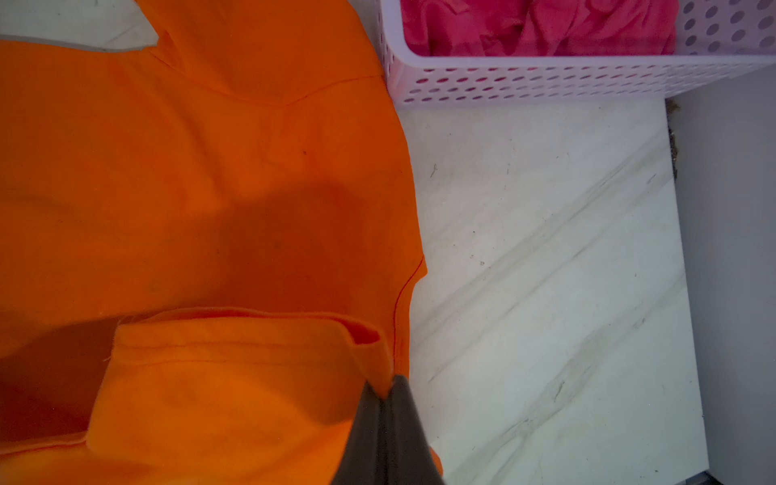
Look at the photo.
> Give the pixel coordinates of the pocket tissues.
Pocket tissues not found.
> How big is the sideways gap from the hand to the lilac perforated basket @ (x=524, y=80), and which way?
Right: 0.102 m.
